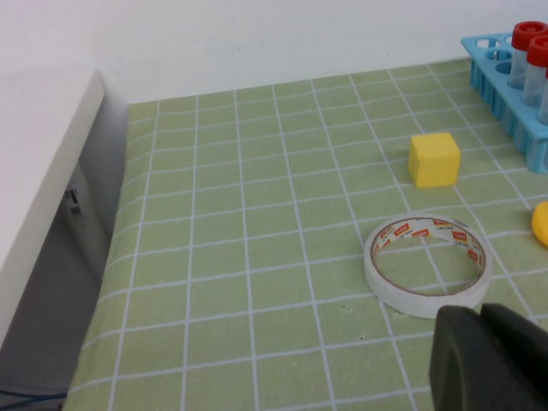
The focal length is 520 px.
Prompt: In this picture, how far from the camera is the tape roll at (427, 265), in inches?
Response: 17.5 in

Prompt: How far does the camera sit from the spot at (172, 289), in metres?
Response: 0.455 m

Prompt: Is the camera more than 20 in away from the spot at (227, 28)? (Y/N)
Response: Y

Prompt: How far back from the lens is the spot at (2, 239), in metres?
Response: 0.437 m

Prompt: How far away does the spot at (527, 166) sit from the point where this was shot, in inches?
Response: 21.1 in

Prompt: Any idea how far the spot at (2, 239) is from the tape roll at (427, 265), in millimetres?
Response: 358 mm

